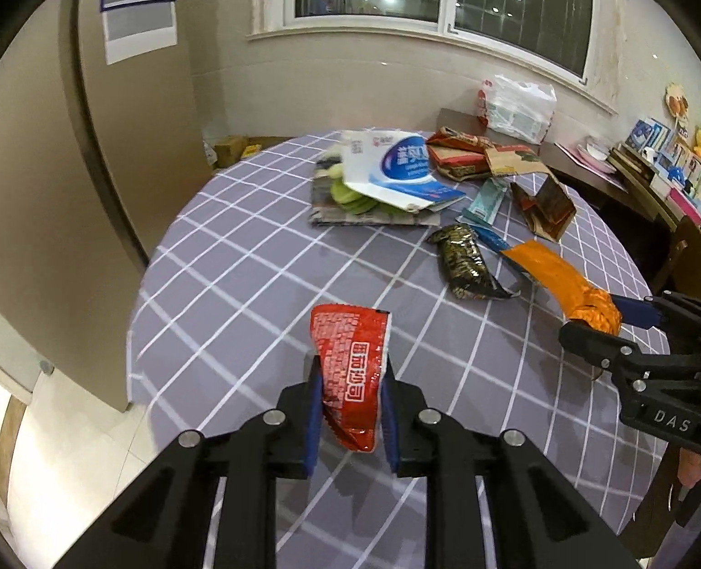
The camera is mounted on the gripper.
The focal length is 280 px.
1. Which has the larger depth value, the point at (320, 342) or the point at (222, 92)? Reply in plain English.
Looks like the point at (222, 92).
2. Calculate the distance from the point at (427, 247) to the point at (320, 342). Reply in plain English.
That's roughly 13.1 centimeters.
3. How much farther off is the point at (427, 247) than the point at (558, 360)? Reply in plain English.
Looks like 6.4 centimeters.
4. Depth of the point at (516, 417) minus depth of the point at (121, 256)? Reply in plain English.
I'd say -48.9 centimeters.
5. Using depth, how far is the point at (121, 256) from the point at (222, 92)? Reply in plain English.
~94.7 centimeters
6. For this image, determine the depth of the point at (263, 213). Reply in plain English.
It's roughly 23.0 centimeters from the lens.
